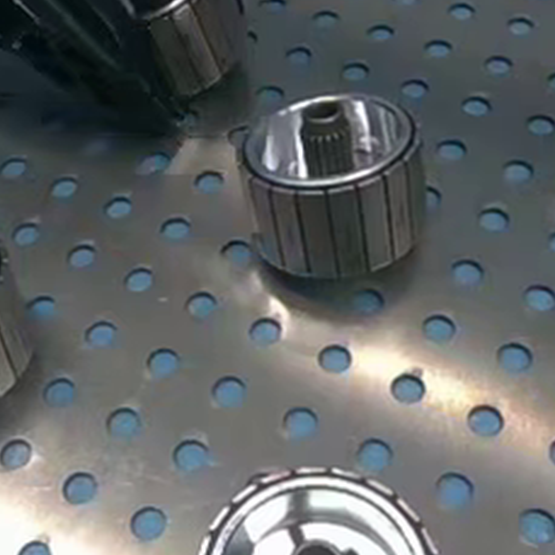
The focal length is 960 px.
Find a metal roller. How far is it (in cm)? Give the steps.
Pixel: (330, 163)
Endpoints: (319, 99), (354, 274)
Apparent span = sqrt((354 - 319)^2 + (274 - 99)^2) = 178 px
Actual span ≈ 3.9 cm
Distance = focal length * actual span / apparent span = 960 * 3.9 / 178 = 21.0 cm
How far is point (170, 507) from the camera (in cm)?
18.4
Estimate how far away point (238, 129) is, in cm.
24.1
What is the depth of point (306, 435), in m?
0.191
